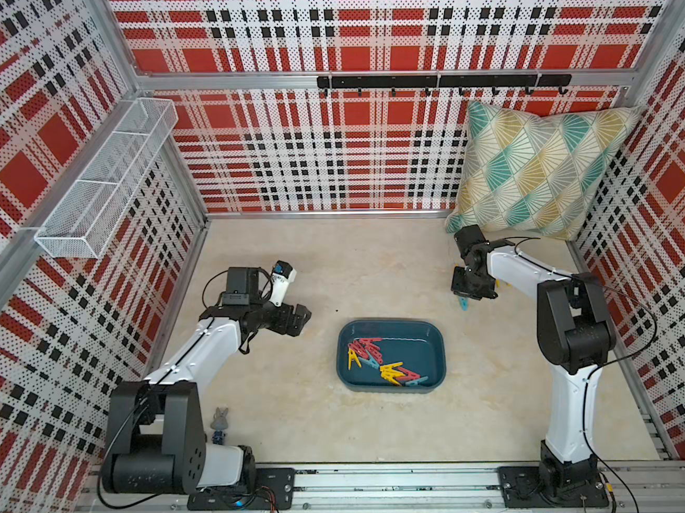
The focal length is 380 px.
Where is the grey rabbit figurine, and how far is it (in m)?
(219, 422), 0.814 m
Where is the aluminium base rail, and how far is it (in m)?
(356, 511), 0.735 m
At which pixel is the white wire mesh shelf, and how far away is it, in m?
(85, 219), 0.705 m
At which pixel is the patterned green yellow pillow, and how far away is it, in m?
(527, 174), 0.964 m
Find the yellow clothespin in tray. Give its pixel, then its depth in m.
(389, 372), 0.897 m
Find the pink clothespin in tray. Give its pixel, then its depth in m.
(364, 347), 0.934 m
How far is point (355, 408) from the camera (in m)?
0.857
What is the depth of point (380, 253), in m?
1.142
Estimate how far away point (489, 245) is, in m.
0.778
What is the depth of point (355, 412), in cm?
85.3
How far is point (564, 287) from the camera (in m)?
0.596
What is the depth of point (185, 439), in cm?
42.6
